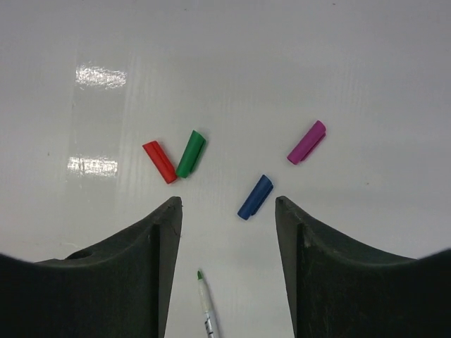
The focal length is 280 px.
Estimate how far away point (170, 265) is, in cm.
12.1
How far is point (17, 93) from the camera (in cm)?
25.2
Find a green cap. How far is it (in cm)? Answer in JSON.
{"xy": [196, 144], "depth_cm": 23.9}
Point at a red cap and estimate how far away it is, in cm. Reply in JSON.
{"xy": [152, 148], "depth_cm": 24.1}
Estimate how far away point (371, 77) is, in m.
0.245
